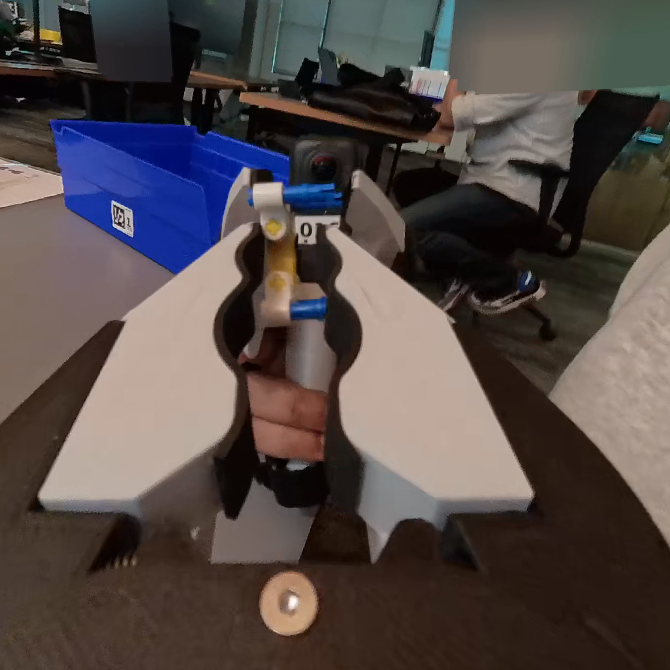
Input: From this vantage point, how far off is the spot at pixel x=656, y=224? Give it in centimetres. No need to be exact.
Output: about 400 cm
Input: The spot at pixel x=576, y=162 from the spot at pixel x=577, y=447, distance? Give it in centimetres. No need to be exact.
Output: about 218 cm
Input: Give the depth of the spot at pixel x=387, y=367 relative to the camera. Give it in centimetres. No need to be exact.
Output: about 9 cm
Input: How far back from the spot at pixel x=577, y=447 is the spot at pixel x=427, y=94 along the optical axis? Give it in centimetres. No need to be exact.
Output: about 221 cm
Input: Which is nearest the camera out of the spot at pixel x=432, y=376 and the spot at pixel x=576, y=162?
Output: the spot at pixel x=432, y=376
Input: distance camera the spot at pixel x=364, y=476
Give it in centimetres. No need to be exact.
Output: about 7 cm
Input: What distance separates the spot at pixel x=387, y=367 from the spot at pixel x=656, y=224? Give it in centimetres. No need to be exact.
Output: about 475 cm
